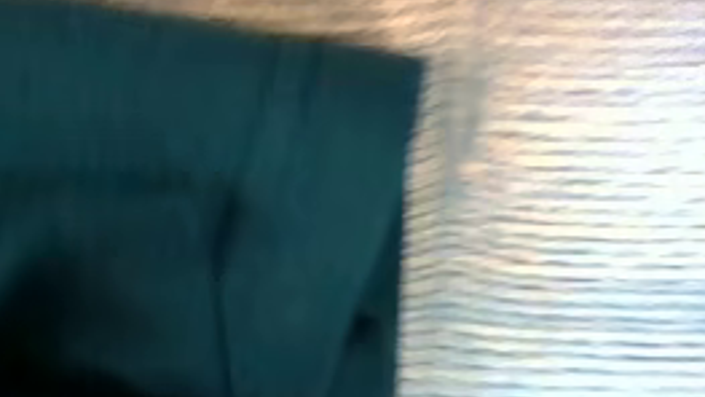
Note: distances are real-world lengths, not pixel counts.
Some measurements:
- Can you estimate how far pixel [424, 170] is from pixel [41, 1]?
- approximately 6.0 cm
- Compute the depth of pixel [325, 282] in camera coordinates.
- approximately 12.8 cm
- What's the depth to pixel [65, 41]?
- approximately 11.7 cm
